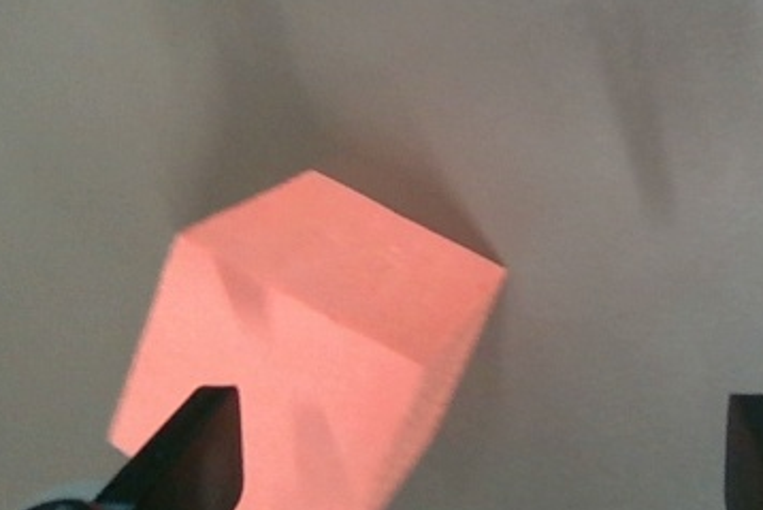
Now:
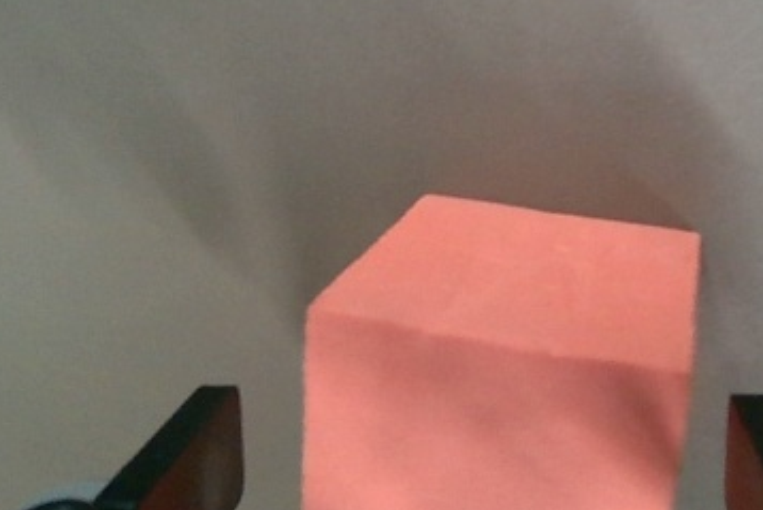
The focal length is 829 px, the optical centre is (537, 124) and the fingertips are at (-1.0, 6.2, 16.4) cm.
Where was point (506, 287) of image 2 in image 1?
[332, 263]
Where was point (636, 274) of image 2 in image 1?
[436, 286]
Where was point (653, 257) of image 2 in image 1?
[457, 278]
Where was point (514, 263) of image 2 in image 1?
[349, 248]
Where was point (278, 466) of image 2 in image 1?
[132, 338]
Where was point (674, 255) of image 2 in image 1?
[474, 281]
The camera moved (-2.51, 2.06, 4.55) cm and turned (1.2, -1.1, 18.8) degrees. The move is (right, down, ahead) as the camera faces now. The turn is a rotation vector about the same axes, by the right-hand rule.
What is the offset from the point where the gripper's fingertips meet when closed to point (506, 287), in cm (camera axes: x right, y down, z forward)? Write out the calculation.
Same point in image 1: (332, 263)
Lens distortion: small
Corrected for the turn = (332, 263) rotated by (-1.2, 1.1, -18.8) degrees = (406, 336)
Disparity in x = 406 − 506 = -100 px
Pixels from centre = 406 − 537 = -131 px
Depth = (focal length × move right − pixels from centre × move ahead) ÷ disparity = (829 × (-2.51) − (-131) × 4.55) ÷ (-100) = (-2080.79 − (-596.05)) ÷ (-100) = -1484.74 ÷ (-100) = 14.8 cm
Right of the camera = (x − centre x) × depth ÷ focal length = (506 − 537) × 14.8 ÷ 829 = -0.6 cm
Down from the camera = (y − centre y) × depth ÷ focal length = (287 − 124) × 14.8 ÷ 829 = 2.9 cm
Offset = (right, down, depth) − fingertips = (-0.6, 2.9, 14.8) − (-1.0, 6.2, 16.4) = (0.4, -3.3, -1.6) cm
Between the fingers? no
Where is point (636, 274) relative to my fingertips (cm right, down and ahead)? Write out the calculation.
Same point in image 1: (436, 286)
Lens distortion: small
Corrected for the turn = (436, 286) rotated by (-1.2, 1.1, -18.8) degrees = (512, 325)
Disparity in x = 512 − 636 = -124 px
Pixels from centre = 512 − 537 = -25 px
Depth = (focal length × move right − pixels from centre × move ahead) ÷ disparity = (829 × (-2.51) − (-25) × 4.55) ÷ (-124) = (-2080.79 − (-113.75)) ÷ (-124) = -1967.04 ÷ (-124) = 15.9 cm
Right of the camera = (x − centre x) × depth ÷ focal length = (636 − 537) × 15.9 ÷ 829 = 1.9 cm
Down from the camera = (y − centre y) × depth ÷ focal length = (274 − 124) × 15.9 ÷ 829 = 2.9 cm
Offset = (right, down, depth) − fingertips = (1.9, 2.9, 15.9) − (-1.0, 6.2, 16.4) = (2.9, -3.3, -0.5) cm
Between the fingers? no
